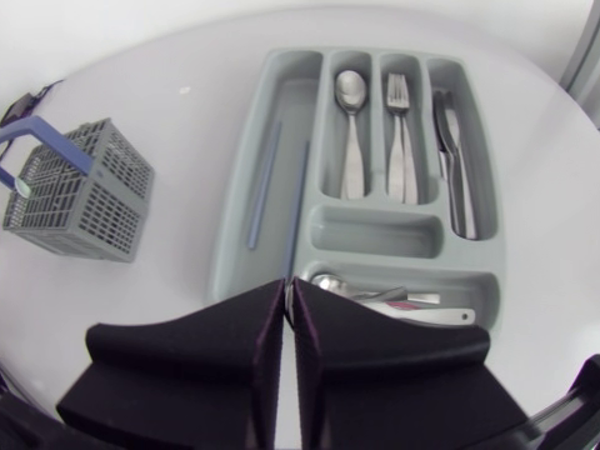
**Checking: how far is the point at 253,244 from my camera right now?**
30.2 cm.

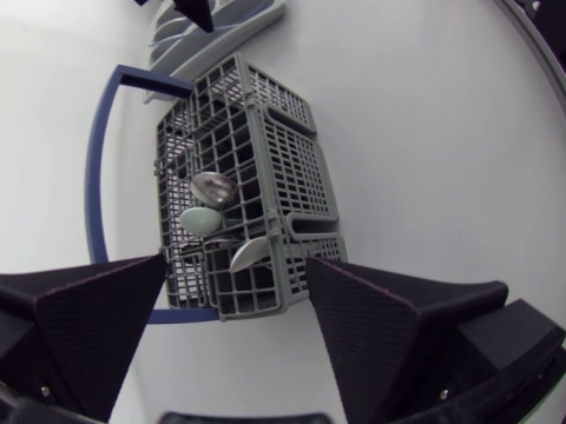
**Checking: how far is the point at 223,24 from my camera right now?**
38.5 cm.

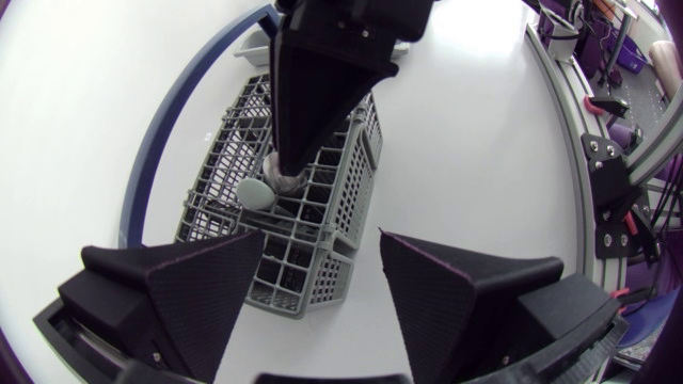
**Checking: how far is the point at 296,143 from my camera right now?**
11.8 cm.

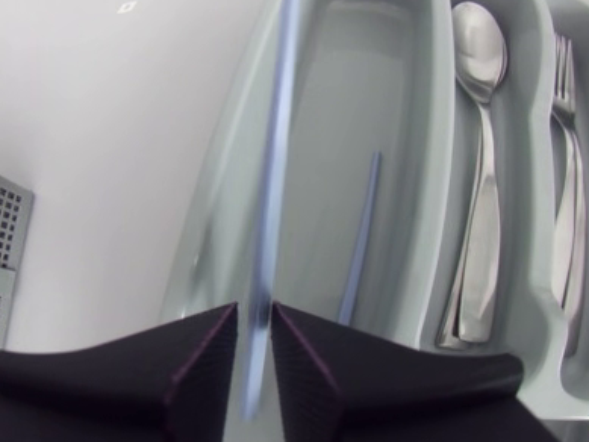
**Checking: how far is the point at 82,273 from my camera right now?**
18.2 cm.

